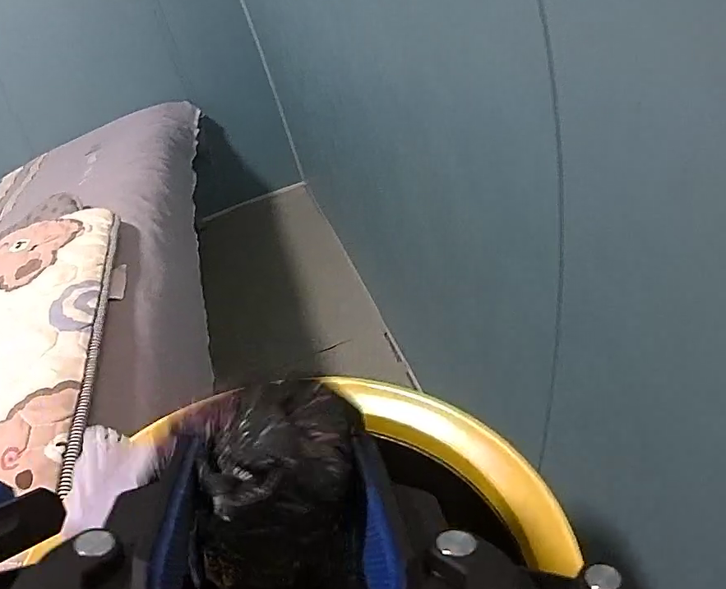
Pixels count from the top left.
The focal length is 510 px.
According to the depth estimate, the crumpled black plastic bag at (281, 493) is 10.2 cm from the camera.
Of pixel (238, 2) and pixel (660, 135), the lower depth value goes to pixel (660, 135).
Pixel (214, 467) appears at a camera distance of 10.6 cm.
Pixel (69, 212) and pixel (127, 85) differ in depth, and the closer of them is pixel (69, 212).
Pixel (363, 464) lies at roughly 10.9 cm from the camera.
